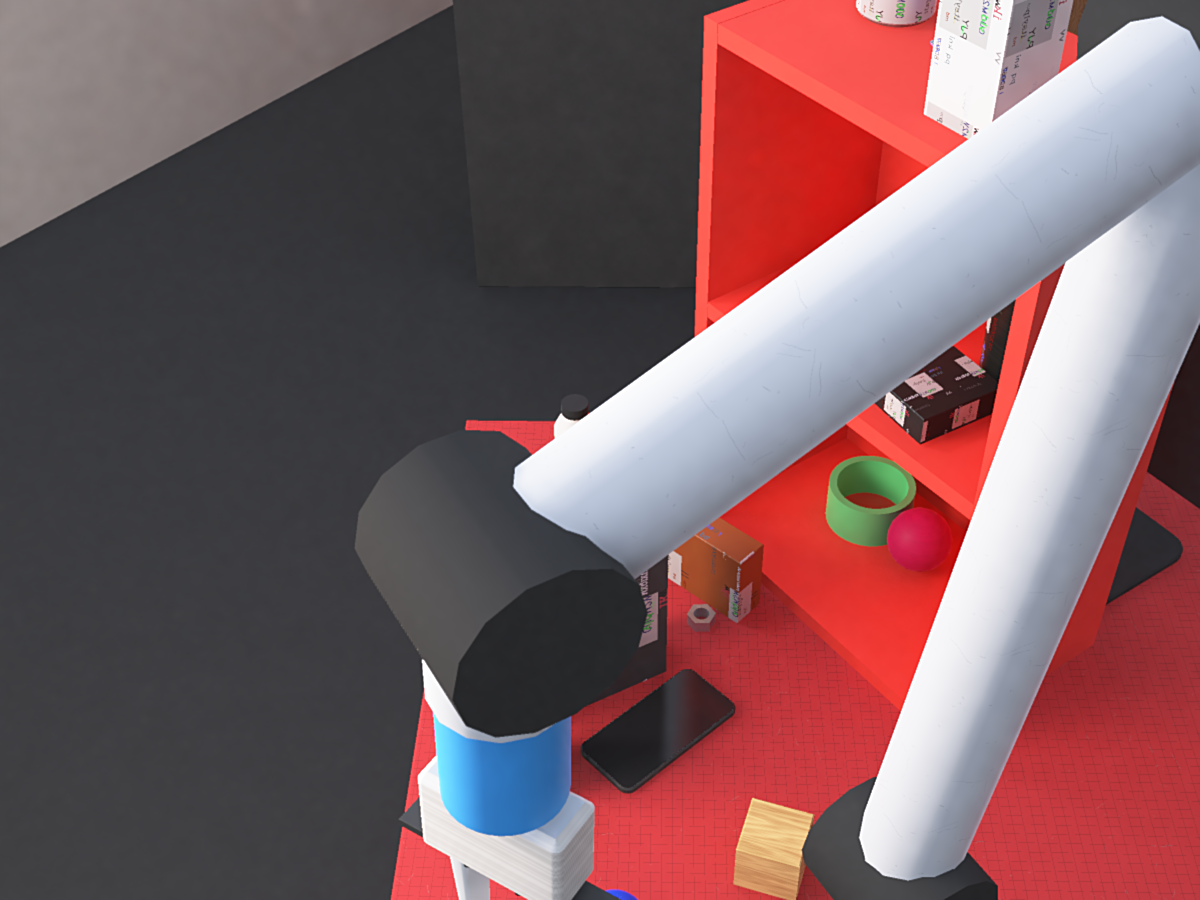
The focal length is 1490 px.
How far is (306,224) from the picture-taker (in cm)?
355.8

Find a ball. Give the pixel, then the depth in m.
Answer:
[919,539], 1.526 m

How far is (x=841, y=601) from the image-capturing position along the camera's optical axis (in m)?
1.540

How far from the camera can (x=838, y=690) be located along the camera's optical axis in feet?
4.842

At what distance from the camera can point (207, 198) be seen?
3.652m

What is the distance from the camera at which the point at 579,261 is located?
329.7 centimetres

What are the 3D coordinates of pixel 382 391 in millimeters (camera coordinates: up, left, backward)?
(121, 449, -3085)

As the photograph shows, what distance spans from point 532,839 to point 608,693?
71.1 cm

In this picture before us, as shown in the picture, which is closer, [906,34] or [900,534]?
[906,34]

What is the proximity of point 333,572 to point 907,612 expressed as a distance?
1.421m

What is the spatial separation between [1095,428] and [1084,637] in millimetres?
737

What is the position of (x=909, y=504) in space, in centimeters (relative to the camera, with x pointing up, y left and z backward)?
(-5.8, -32.7, -158.0)

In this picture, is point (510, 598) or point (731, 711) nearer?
point (510, 598)

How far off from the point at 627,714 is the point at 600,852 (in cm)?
15.1

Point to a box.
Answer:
[941, 397]

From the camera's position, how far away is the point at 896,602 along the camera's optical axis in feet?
5.046

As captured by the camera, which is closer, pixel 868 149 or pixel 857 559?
pixel 868 149

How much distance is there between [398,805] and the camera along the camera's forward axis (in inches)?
91.60

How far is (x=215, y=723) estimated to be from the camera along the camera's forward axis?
245.2 cm
